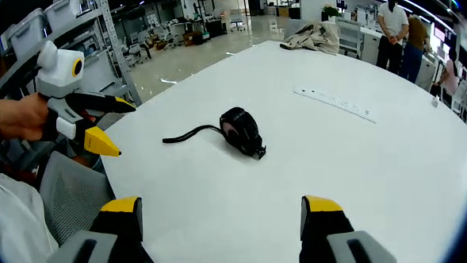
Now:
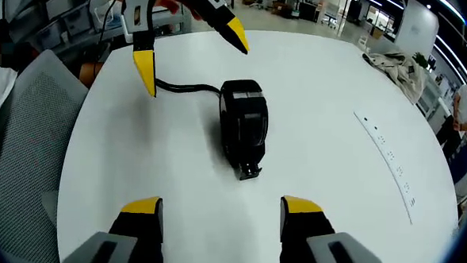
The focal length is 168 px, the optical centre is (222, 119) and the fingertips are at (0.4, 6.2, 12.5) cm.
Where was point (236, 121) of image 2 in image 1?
[243, 131]
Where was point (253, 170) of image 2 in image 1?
[261, 150]
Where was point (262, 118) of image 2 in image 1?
[252, 123]
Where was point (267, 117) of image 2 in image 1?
[254, 120]
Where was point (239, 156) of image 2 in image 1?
[252, 148]
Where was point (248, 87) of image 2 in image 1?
[237, 111]
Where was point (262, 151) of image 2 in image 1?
[260, 138]
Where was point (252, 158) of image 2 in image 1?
[258, 144]
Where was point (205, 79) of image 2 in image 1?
[195, 124]
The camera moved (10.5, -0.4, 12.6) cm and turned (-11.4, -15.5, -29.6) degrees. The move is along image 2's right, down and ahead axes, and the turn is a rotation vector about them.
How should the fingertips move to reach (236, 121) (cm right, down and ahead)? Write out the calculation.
Match in image 1: (243, 131)
Lens distortion: small
With the camera's turn undone = (243, 131) rotated by (11.4, 15.5, 29.6) degrees = (289, 120)
Disparity in x = 289 - 236 = 53 px
Pixels from centre = 289 - 222 = 67 px
Depth = (focal length * move right - pixels from centre * move ahead) / disparity = (168 * 10.5 - 67 * 12.6) / 53 = (1764 - 844.2) / 53 = 919.8 / 53 = 17.4 cm
Right of the camera = (x - centre x) * depth / focal length = (236 - 222) * 17.4 / 168 = 1.4 cm
Down from the camera = (y - centre y) * depth / focal length = (121 - 119) * 17.4 / 168 = 0.2 cm
From the fingertips = (right, down, depth) - fingertips = (1.4, 0.2, 17.4) - (0.4, 6.2, 12.5) = (1.0, -6.0, 4.9) cm
Would the fingertips close on that exact spot? no
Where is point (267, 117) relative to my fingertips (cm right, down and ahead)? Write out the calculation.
Match in image 1: (254, 120)
Lens distortion: small
With the camera's turn undone = (254, 120) rotated by (11.4, 15.5, 29.6) degrees = (307, 116)
Disparity in x = 307 - 267 = 40 px
Pixels from centre = 307 - 222 = 85 px
Depth = (focal length * move right - pixels from centre * move ahead) / disparity = (168 * 10.5 - 85 * 12.6) / 40 = (1764 - 1071) / 40 = 693 / 40 = 17.3 cm
Right of the camera = (x - centre x) * depth / focal length = (267 - 222) * 17.3 / 168 = 4.6 cm
Down from the camera = (y - centre y) * depth / focal length = (117 - 119) * 17.3 / 168 = -0.2 cm
From the fingertips = (right, down, depth) - fingertips = (4.6, -0.2, 17.3) - (0.4, 6.2, 12.5) = (4.2, -6.4, 4.8) cm
Would the fingertips close on that exact spot? no
